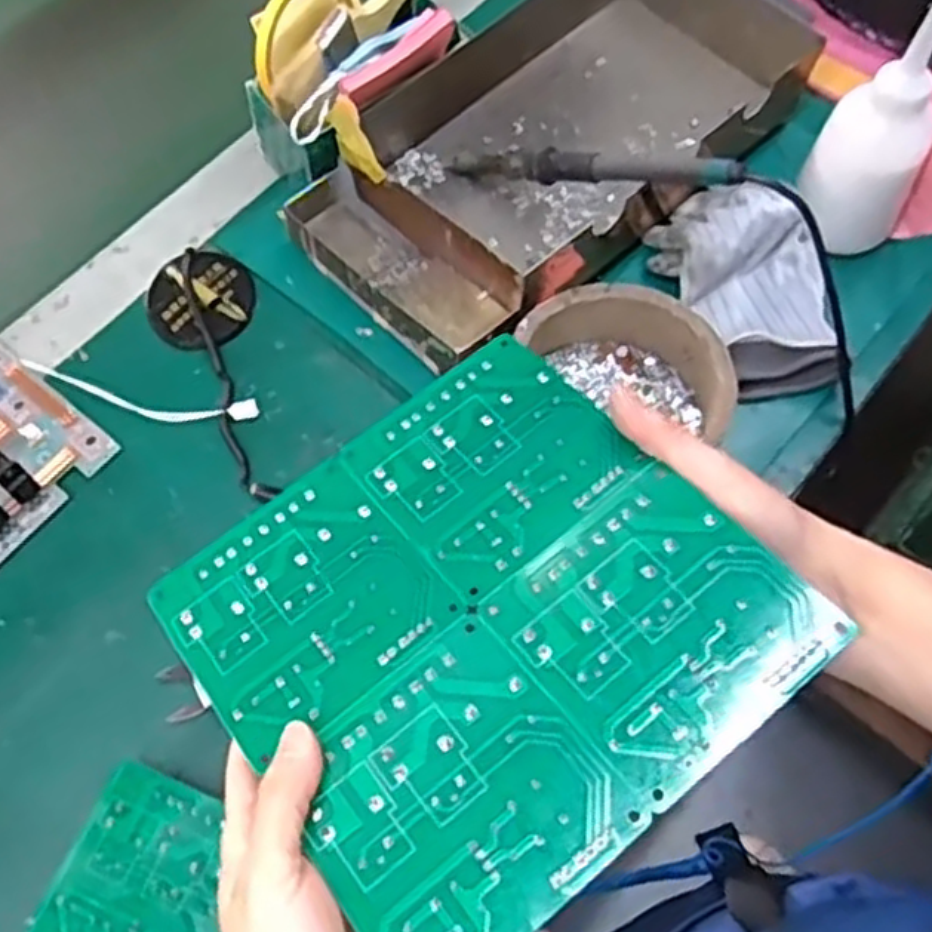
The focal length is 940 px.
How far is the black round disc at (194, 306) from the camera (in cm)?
59.9
